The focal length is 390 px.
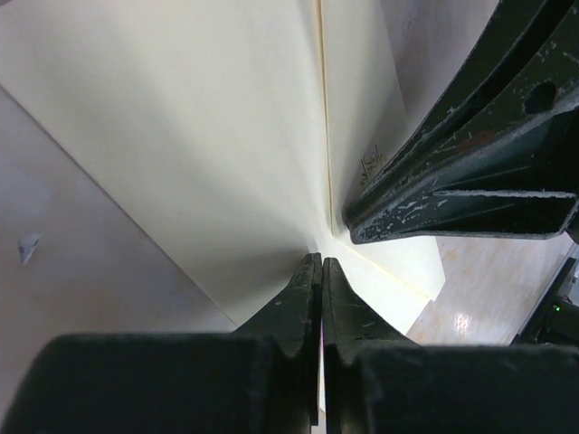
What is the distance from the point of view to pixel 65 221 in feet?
0.308

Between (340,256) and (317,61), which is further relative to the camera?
(340,256)

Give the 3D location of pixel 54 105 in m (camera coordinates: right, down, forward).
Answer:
(-0.049, -0.024, 0.086)

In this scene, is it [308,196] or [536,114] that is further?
[308,196]

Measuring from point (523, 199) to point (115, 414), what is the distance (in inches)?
6.01

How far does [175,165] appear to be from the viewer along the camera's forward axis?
0.351ft

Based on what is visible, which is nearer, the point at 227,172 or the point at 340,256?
the point at 227,172

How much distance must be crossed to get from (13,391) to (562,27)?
0.164 m

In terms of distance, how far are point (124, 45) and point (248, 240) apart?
6.5cm

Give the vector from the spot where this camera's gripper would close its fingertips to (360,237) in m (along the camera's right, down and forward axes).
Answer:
(0.016, -0.011, 0.003)

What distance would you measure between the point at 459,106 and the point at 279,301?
85mm

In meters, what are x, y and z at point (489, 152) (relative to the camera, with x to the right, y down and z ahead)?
(0.061, -0.020, 0.114)

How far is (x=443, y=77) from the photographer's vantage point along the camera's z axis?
18.0 centimetres

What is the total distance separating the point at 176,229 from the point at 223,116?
0.034 metres

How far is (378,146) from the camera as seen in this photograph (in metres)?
0.161

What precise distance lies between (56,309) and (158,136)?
0.049 metres

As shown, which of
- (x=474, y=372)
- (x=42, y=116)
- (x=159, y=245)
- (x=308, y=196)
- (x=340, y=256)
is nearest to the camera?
(x=474, y=372)

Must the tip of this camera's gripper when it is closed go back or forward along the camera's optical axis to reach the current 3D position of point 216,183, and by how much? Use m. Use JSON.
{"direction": "back", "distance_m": 0.032}

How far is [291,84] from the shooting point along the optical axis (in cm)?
12.4

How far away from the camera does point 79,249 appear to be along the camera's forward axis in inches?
3.84

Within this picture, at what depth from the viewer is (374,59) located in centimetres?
14.4

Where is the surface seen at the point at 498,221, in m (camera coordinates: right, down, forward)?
(0.080, 0.002, 0.144)

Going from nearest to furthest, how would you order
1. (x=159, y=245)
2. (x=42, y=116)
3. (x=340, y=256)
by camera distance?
(x=42, y=116) < (x=159, y=245) < (x=340, y=256)

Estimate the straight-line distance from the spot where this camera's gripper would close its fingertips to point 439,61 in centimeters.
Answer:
10.9

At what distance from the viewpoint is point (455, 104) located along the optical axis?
0.124 meters

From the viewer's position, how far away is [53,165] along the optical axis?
89 mm

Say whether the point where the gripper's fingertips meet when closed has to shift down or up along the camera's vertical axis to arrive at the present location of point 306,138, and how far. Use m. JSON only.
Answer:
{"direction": "up", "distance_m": 0.046}
